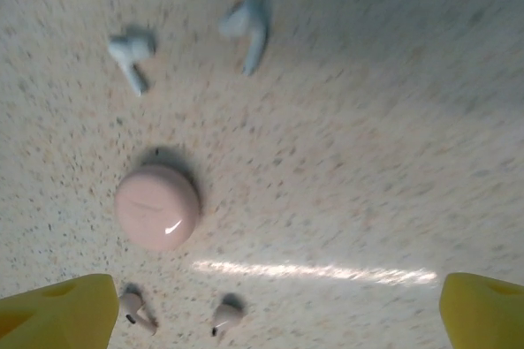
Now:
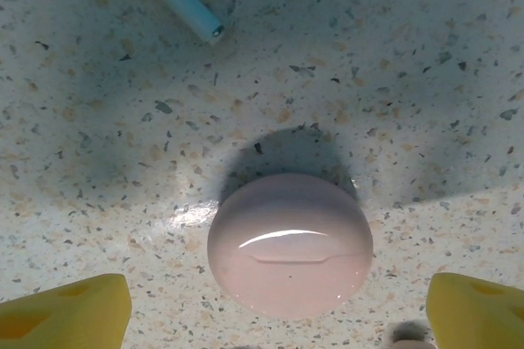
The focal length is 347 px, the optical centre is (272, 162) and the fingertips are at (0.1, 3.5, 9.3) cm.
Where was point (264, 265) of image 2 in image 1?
[134, 205]
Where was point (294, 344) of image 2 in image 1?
[163, 290]
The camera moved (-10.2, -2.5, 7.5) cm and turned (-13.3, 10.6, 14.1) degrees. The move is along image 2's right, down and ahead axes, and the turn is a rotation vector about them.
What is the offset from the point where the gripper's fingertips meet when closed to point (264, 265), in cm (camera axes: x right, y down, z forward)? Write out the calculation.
Match in image 1: (134, 205)
Lens distortion: small
Without the rotation = (134, 205) rotated by (13.3, -10.6, -14.1) degrees = (62, 168)
Disparity in x = 62 - 264 = -202 px
Pixels from centre = 62 - 272 = -210 px
Depth = (focal length * move right - pixels from centre * move ahead) / disparity = (347 * (-10.2) - (-210) * 7.5) / (-202) = (-3539.4 - (-1575)) / (-202) = -1964.4 / (-202) = 9.7 cm
Right of the camera = (x - centre x) * depth / focal length = (264 - 272) * 9.7 / 347 = -0.2 cm
Down from the camera = (y - centre y) * depth / focal length = (265 - 162) * 9.7 / 347 = 2.9 cm
From the fingertips = (right, down, depth) - fingertips = (-0.2, 2.9, 9.7) - (0.1, 3.5, 9.3) = (-0.3, -0.6, 0.4) cm
Between the fingers? maybe
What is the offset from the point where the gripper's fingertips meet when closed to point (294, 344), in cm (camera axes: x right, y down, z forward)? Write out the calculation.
Match in image 1: (163, 290)
Lens distortion: small
Without the rotation = (163, 290) rotated by (13.3, -10.6, -14.1) degrees = (124, 240)
Disparity in x = 124 - 294 = -170 px
Pixels from centre = 124 - 272 = -148 px
Depth = (focal length * move right - pixels from centre * move ahead) / disparity = (347 * (-10.2) - (-148) * 7.5) / (-170) = (-3539.4 - (-1110)) / (-170) = -2429.4 / (-170) = 14.3 cm
Right of the camera = (x - centre x) * depth / focal length = (294 - 272) * 14.3 / 347 = 0.9 cm
Down from the camera = (y - centre y) * depth / focal length = (344 - 162) * 14.3 / 347 = 7.5 cm
From the fingertips = (right, down, depth) - fingertips = (0.9, 7.5, 14.3) - (0.1, 3.5, 9.3) = (0.8, 4.0, 5.0) cm
Between the fingers? no
